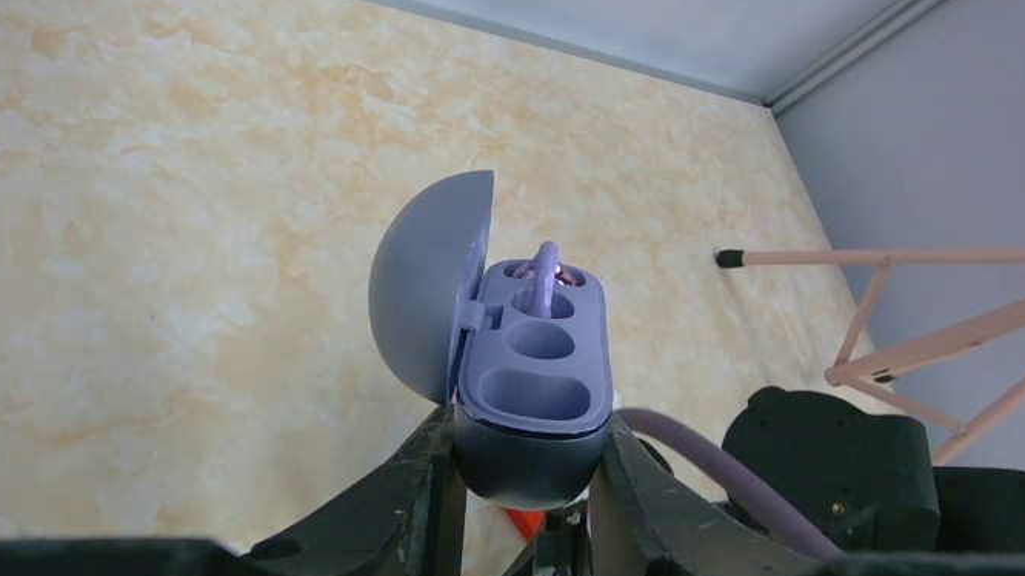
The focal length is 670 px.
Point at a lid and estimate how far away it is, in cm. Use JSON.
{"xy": [430, 259], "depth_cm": 11.8}
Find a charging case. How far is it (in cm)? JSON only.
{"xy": [493, 359], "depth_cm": 11.6}
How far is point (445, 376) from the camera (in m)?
0.118
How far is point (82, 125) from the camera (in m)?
0.354
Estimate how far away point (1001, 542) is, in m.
0.257
